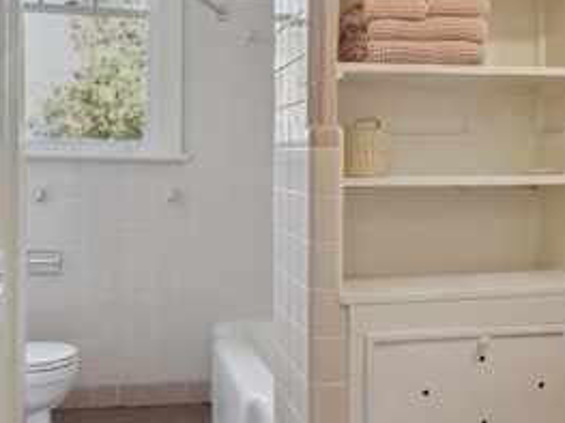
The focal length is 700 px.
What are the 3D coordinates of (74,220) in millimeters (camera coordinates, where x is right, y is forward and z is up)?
(-958, 3187, -33)

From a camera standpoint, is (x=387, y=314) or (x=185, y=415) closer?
(x=387, y=314)

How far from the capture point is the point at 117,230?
3231 millimetres

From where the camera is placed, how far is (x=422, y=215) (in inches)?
81.9

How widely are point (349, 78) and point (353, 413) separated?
2.93 feet

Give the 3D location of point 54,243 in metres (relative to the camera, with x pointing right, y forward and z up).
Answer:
(-1.04, 3.17, -0.14)

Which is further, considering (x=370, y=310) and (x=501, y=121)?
(x=501, y=121)

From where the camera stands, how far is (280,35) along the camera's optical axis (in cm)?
210

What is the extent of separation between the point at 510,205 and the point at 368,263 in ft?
1.59

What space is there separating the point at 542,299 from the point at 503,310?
0.11 metres

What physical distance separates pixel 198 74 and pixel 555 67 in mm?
1775

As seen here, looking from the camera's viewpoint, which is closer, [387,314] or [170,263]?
[387,314]

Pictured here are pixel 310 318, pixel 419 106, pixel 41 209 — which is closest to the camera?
pixel 310 318

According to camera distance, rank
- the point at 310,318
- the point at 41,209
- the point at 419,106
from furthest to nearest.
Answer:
the point at 41,209
the point at 419,106
the point at 310,318

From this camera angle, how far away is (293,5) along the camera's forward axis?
6.26 feet

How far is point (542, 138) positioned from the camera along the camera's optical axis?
6.94ft

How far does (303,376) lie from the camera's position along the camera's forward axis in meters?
1.80

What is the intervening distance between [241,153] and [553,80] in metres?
1.67

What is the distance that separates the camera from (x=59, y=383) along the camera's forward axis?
2.62m

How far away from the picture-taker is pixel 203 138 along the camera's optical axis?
329cm

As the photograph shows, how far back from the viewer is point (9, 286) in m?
2.00

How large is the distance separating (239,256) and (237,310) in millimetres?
258

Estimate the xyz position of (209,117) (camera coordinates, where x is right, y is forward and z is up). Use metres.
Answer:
(-0.35, 3.29, 0.46)
